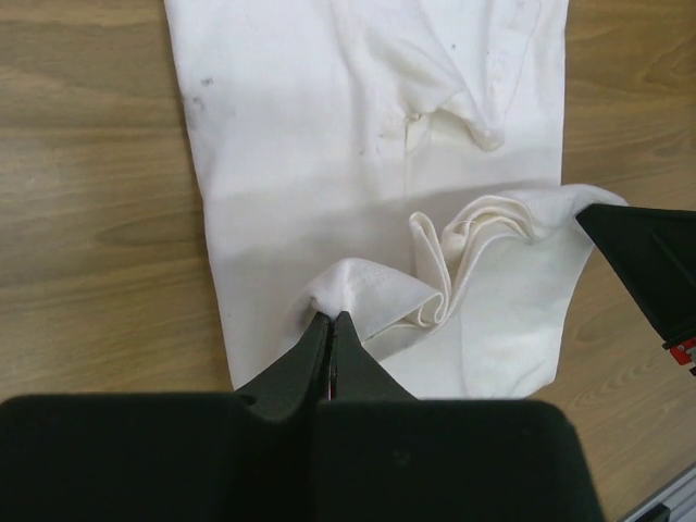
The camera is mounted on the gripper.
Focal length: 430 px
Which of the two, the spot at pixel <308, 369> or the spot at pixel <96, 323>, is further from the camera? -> The spot at pixel <96, 323> is farther.
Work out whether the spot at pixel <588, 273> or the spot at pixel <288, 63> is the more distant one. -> The spot at pixel <588, 273> sits farther back.
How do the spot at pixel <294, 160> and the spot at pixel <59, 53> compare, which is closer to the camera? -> I'd say the spot at pixel <59, 53>.
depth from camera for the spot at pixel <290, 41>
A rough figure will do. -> It's 7 inches away.
